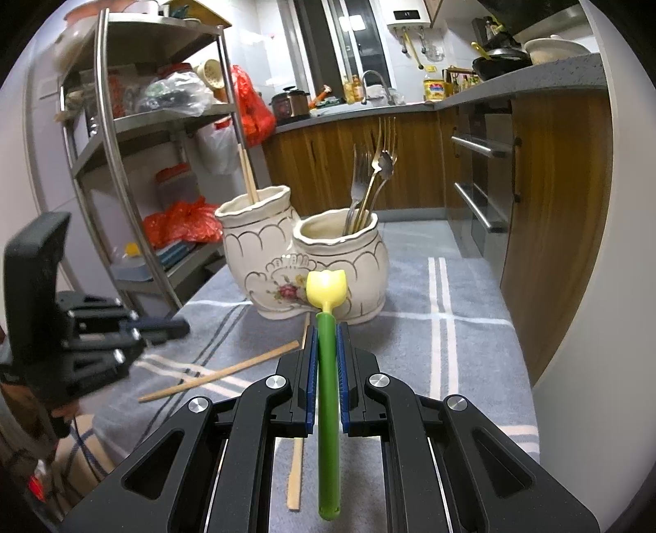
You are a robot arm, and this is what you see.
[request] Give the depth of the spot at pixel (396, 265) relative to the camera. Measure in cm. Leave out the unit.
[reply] 31.5
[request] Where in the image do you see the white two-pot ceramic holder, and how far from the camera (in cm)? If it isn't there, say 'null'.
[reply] (304, 263), 23.0 centimetres
